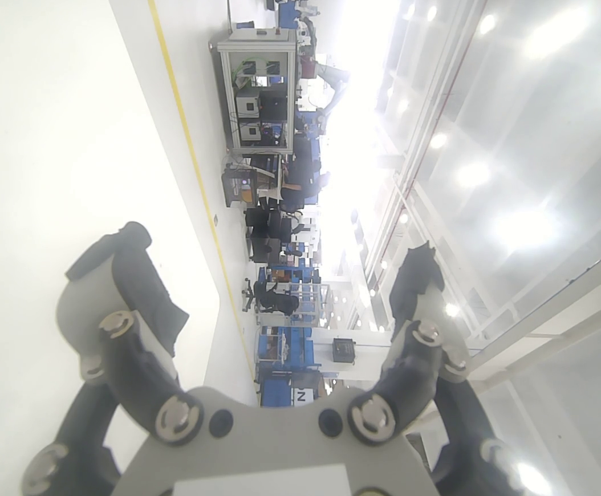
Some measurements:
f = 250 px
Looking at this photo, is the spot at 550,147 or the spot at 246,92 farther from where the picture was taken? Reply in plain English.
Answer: Of the spot at 550,147 and the spot at 246,92, the one sitting further away is the spot at 550,147.
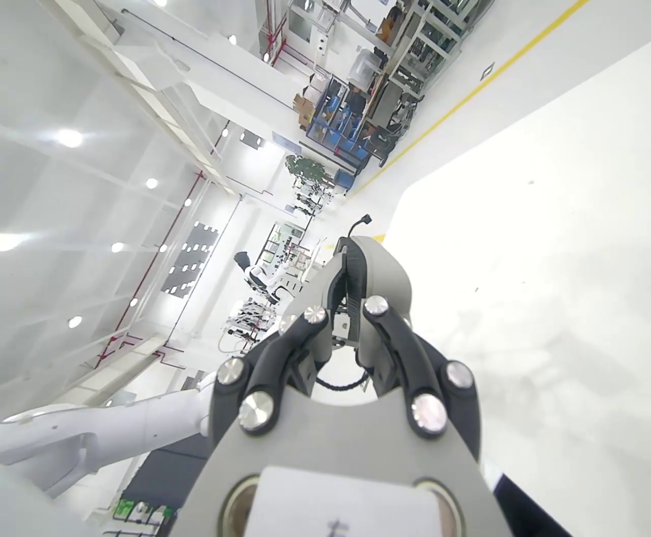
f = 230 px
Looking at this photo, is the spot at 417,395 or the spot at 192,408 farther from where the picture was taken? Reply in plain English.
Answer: Of the spot at 417,395 and the spot at 192,408, the one sitting further away is the spot at 192,408.
